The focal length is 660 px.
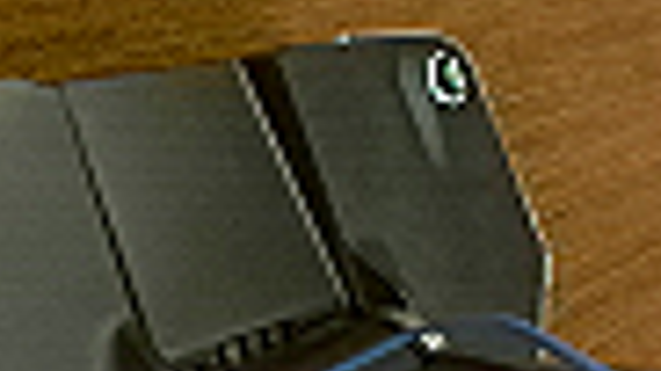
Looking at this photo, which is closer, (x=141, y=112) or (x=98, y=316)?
(x=98, y=316)

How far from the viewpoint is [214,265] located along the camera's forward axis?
1.700 ft

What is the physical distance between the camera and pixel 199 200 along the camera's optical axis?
21.10 inches

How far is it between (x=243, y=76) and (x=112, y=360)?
0.291 m

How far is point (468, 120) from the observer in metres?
0.674

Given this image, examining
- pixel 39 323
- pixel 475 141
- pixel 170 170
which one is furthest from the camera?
pixel 475 141

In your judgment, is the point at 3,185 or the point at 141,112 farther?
the point at 141,112

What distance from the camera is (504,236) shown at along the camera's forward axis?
66.1cm

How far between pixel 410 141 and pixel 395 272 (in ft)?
0.425

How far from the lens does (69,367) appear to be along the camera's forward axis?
409mm

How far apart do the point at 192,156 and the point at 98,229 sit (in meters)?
0.123

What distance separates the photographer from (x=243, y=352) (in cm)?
50.1

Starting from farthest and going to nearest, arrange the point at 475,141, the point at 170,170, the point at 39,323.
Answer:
the point at 475,141 → the point at 170,170 → the point at 39,323

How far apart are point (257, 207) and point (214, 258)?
6.3cm

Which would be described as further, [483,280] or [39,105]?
[483,280]

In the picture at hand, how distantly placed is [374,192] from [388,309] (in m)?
0.128

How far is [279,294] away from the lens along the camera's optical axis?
53.7 centimetres

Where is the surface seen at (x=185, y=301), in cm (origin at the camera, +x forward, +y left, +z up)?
(49.3, 11.2, -8.9)

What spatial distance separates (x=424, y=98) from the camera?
65.0cm

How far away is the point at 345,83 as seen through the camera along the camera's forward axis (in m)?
0.608

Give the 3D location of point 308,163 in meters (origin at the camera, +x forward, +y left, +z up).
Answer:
(0.571, 0.020, 0.018)

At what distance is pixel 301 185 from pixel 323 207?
30 millimetres

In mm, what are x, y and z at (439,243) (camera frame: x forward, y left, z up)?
(611, -98, -54)
